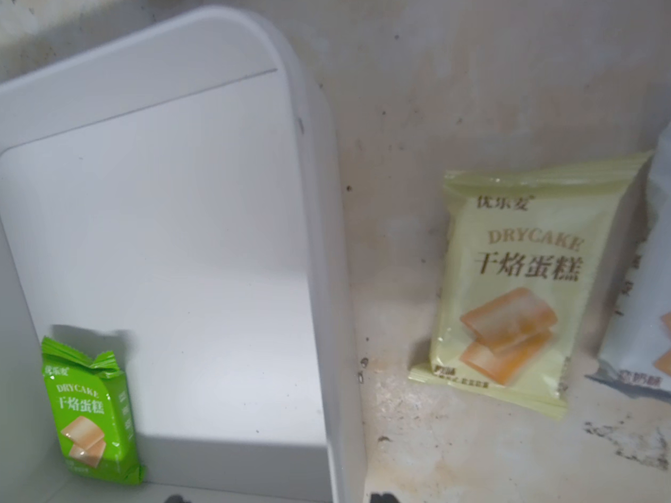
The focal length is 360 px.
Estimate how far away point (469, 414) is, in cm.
15.0
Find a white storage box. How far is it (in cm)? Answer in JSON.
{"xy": [114, 204], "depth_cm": 16.9}
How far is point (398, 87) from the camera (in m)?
0.13
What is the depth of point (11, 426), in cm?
18.6
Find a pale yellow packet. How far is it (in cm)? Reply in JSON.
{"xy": [532, 221], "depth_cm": 11.4}
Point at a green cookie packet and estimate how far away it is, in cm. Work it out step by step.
Location: (85, 383)
Endpoints: (79, 351), (105, 479)
Size in pixels = √((105 − 79)² + (479 − 351)²) = 131 px
Actual size ≈ 7.0 cm
Distance from the camera = focal length × actual size / size in pixels = 360 × 7.0 / 131 = 19.2 cm
